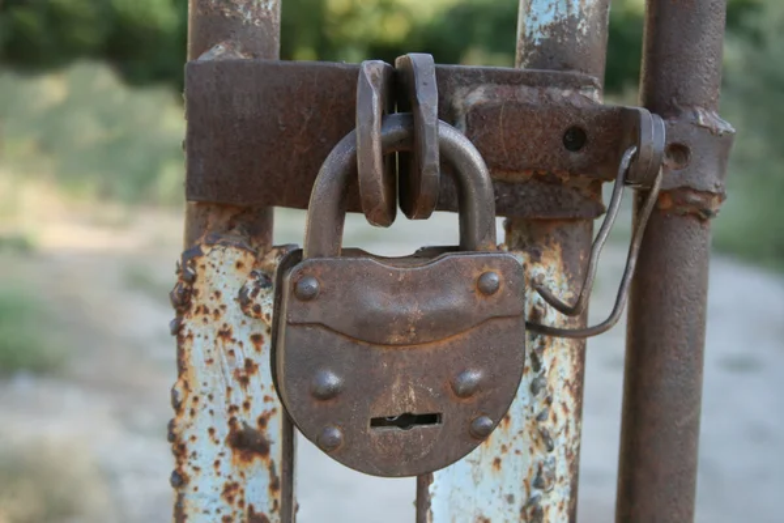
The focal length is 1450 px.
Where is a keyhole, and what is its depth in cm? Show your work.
Position in the image: (405, 421)
Edge pixels: (370, 424), (441, 416)
Span in the image = √((441 − 370)² + (424 − 416)²) = 71 px
Physical span ≈ 2.4 cm
Depth = focal length × physical span / span in the image = 1450 × 2.4 / 71 = 49.0 cm
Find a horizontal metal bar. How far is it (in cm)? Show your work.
Position in the image: (488, 106)
Edge pixels: (190, 122), (727, 149)
Span in the image = √((727 − 190)² + (149 − 122)²) = 538 px
Physical span ≈ 20.2 cm
Depth = focal length × physical span / span in the image = 1450 × 20.2 / 538 = 54.4 cm
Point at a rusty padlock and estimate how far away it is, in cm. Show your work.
Position in the image: (399, 328)
Edge pixels: (386, 475), (409, 117)
Span in the image = √((409 − 386)² + (475 − 117)²) = 359 px
Physical span ≈ 12.1 cm
Depth = focal length × physical span / span in the image = 1450 × 12.1 / 359 = 48.9 cm
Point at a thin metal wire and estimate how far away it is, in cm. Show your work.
Position in the image: (623, 280)
Edge pixels: (574, 336), (661, 169)
Span in the image = √((661 − 574)² + (336 − 169)²) = 188 px
Physical span ≈ 7.2 cm
Depth = focal length × physical span / span in the image = 1450 × 7.2 / 188 = 55.5 cm
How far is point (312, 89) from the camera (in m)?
0.540
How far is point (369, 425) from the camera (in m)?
0.488
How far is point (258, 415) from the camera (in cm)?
56.3
